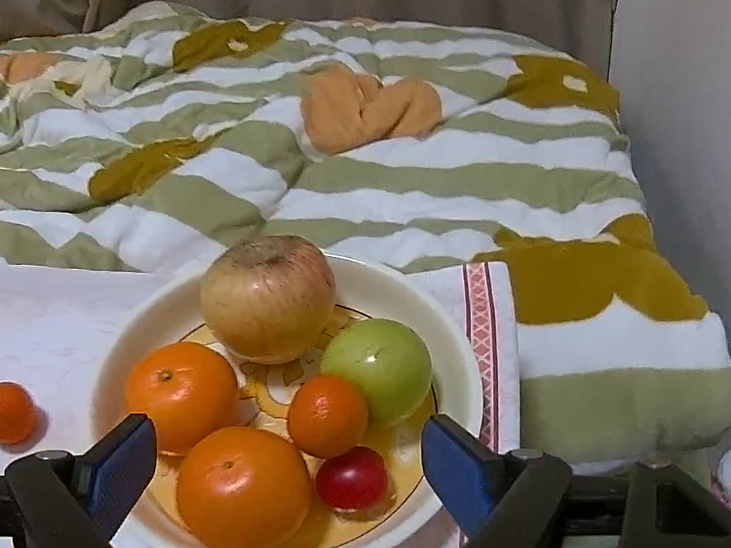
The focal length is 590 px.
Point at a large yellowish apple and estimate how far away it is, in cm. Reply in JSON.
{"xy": [269, 299], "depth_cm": 29.9}
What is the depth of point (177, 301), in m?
0.35
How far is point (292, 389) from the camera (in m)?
0.33
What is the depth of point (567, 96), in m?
0.89
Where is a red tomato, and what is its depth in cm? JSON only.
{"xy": [352, 477], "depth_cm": 25.6}
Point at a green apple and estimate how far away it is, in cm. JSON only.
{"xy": [377, 370], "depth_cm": 27.4}
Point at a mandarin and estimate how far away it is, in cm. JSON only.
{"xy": [328, 416], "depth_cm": 25.2}
